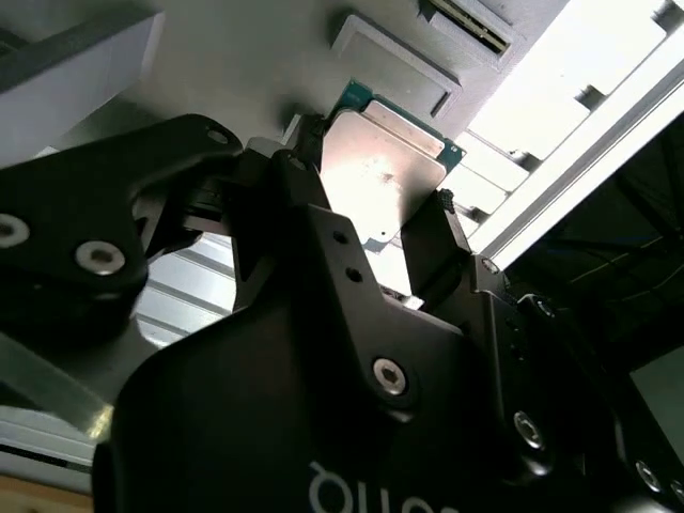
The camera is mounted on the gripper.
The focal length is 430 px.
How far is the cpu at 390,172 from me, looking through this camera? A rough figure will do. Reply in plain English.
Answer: About 6 inches from the camera.
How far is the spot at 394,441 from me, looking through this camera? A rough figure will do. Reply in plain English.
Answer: About 3 inches from the camera.
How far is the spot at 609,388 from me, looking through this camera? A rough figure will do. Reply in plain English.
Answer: About 4 inches from the camera.
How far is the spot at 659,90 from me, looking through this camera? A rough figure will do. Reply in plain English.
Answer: About 8 inches from the camera.
